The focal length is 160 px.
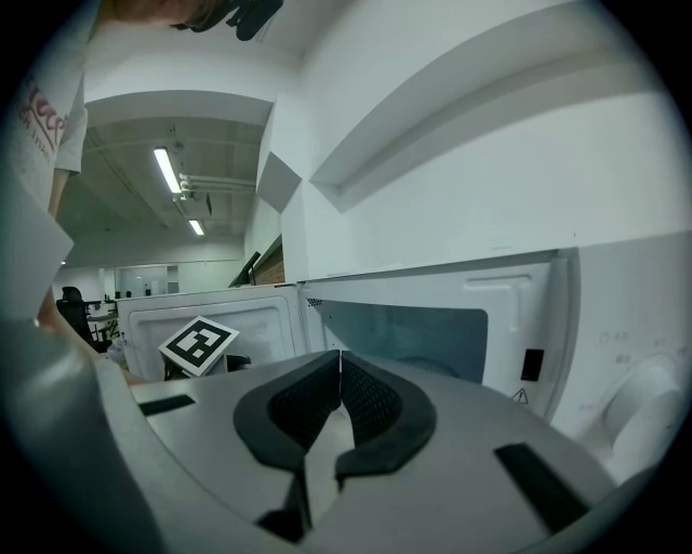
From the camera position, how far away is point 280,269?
1883mm

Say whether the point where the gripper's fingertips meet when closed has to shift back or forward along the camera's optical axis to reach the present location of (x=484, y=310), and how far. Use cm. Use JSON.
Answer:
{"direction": "back", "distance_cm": 2.2}

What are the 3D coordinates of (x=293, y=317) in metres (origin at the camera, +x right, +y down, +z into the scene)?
(-0.096, 0.089, 0.295)

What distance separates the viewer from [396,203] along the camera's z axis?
525mm

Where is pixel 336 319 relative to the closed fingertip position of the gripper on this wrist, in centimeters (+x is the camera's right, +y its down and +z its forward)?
(-1.0, 6.0, 26.0)

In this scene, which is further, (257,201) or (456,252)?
(257,201)

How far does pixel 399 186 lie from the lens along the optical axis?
50.7cm

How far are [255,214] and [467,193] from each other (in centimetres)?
299.6

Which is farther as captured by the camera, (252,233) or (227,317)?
(252,233)

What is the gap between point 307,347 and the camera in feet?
0.989

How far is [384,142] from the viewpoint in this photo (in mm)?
503

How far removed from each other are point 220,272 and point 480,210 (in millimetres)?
6359

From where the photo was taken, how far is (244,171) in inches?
97.67

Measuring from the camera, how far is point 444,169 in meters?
0.376

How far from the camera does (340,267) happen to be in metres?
0.732

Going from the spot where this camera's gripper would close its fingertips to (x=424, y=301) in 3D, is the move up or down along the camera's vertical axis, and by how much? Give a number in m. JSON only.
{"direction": "up", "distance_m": 0.029}

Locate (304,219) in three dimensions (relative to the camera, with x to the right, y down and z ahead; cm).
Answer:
(-17.2, -22.3, 67.8)

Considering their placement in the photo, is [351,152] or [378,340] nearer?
[378,340]

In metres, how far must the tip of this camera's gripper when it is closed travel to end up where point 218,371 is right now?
0.111

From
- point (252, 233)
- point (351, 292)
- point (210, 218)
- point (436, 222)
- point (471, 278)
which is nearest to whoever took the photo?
point (471, 278)

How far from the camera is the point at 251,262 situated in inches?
41.39

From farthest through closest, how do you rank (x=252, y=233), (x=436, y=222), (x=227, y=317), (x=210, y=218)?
(x=210, y=218)
(x=252, y=233)
(x=436, y=222)
(x=227, y=317)

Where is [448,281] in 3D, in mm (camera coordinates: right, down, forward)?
(73, 8, 104)

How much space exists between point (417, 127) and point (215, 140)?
109.95 inches

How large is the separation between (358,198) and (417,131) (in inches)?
13.80

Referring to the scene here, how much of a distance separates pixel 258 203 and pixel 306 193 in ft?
6.678

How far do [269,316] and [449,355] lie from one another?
0.393 meters
